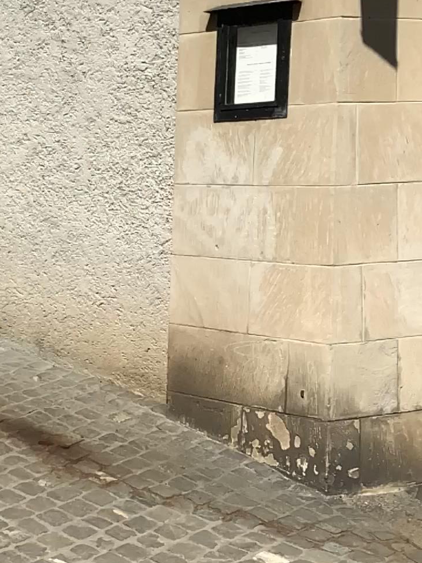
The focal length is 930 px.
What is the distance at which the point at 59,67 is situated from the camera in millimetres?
4355

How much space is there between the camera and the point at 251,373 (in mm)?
3835

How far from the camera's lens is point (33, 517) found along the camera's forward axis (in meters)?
3.07

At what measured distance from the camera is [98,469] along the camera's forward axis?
3521 mm

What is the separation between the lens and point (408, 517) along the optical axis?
3492mm

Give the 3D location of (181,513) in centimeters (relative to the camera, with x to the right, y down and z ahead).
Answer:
(-10, 82, 326)

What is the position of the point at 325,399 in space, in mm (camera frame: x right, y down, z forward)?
(451, 467, 3698)

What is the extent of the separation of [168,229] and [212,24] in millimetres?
855

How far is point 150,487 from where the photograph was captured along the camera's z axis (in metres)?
3.45

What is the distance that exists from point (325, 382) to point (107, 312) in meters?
1.20

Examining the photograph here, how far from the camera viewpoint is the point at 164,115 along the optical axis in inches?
160

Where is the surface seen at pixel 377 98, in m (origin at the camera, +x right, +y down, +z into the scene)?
(0.63, -0.69, 3.64)

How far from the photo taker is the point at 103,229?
14.2 feet

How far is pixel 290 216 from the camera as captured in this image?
3712 millimetres
